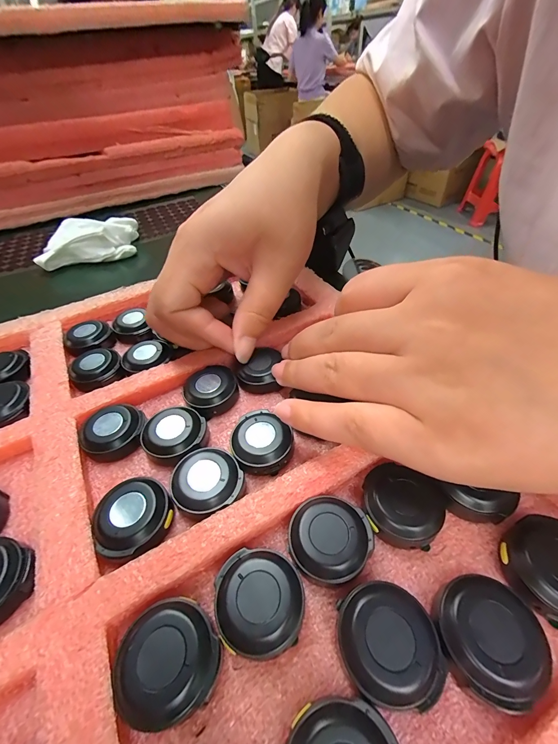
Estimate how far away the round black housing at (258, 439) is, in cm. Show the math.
Edges: (262, 410), (262, 475)
Actual span ~ 3.1 cm
Apparent span = 475 - 410 = 65 px
Focal length ~ 310 px
Distance = focal length * actual span / apparent span = 310 * 3.1 / 65 = 14.8 cm
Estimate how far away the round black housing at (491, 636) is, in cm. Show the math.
Edges: (459, 576), (527, 712)
Actual span ~ 4.7 cm
Apparent span = sqrt((527 - 459)**2 + (712 - 576)**2) = 152 px
Distance = focal length * actual span / apparent span = 310 * 4.7 / 152 = 9.6 cm
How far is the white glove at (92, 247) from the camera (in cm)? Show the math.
Edges: (33, 260), (134, 245)
Actual span ~ 11.0 cm
Apparent span = sqrt((134 - 33)**2 + (260 - 245)**2) = 102 px
Distance = focal length * actual span / apparent span = 310 * 11.0 / 102 = 33.4 cm
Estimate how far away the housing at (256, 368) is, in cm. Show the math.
Edges: (258, 347), (258, 394)
Actual span ~ 2.7 cm
Apparent span = 394 - 347 = 47 px
Distance = focal length * actual span / apparent span = 310 * 2.7 / 47 = 17.8 cm
